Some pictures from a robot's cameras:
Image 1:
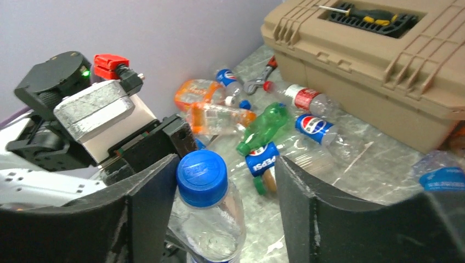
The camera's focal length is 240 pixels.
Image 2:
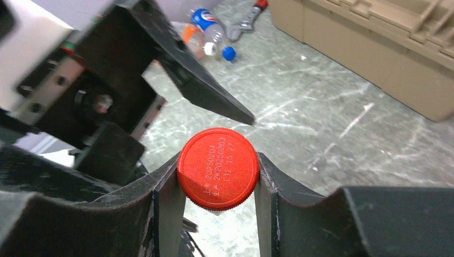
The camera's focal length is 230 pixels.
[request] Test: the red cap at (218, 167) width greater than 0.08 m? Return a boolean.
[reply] False
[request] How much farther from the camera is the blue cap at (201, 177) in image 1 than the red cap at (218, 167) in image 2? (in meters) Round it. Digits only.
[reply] 0.02
